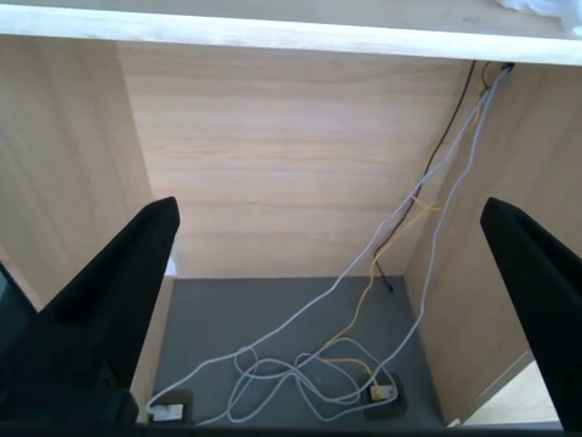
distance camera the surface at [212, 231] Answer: Approx. 110.6 cm
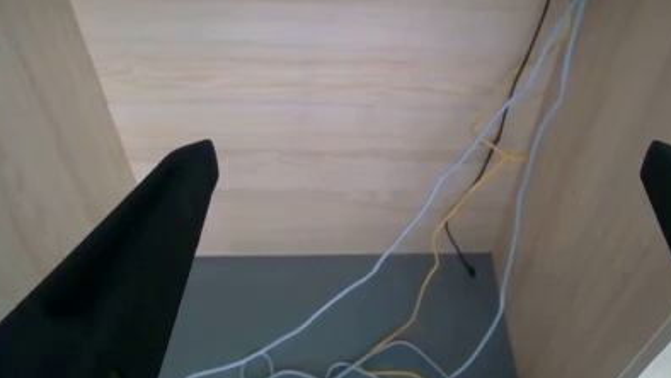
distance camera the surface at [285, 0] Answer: Approx. 83.1 cm
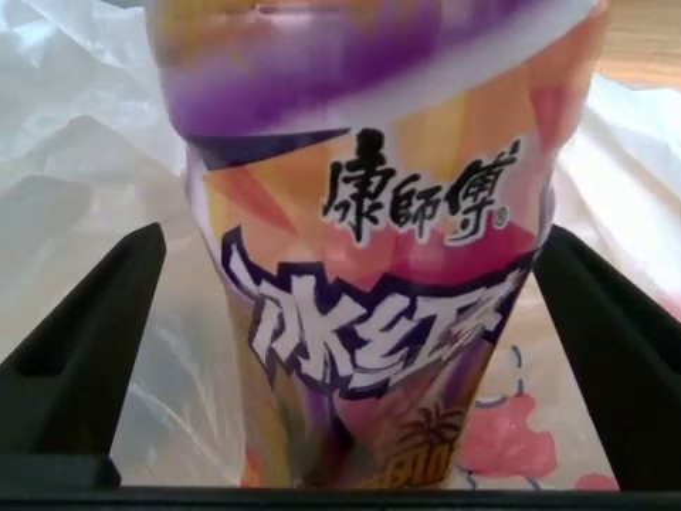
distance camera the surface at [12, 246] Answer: Approx. 10.0 cm
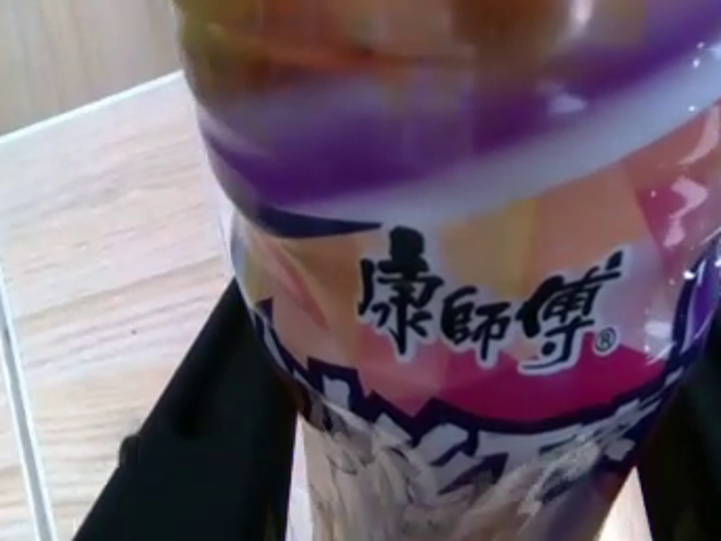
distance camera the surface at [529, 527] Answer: Approx. 8.8 cm
